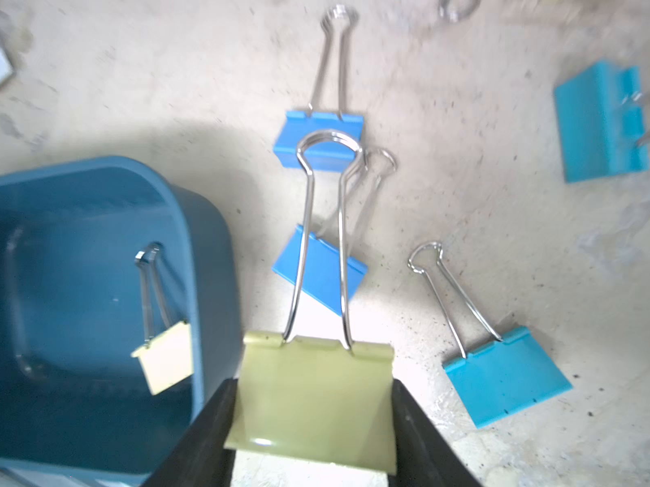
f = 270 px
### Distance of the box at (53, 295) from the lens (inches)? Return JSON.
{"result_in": 9.0}

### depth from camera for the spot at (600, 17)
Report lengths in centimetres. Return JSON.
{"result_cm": 15.6}

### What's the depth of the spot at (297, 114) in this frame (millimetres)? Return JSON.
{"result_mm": 176}

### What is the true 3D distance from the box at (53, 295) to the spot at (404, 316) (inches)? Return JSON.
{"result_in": 11.5}

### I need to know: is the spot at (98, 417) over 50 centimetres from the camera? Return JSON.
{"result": false}

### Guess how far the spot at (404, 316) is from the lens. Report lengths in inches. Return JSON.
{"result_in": 7.1}

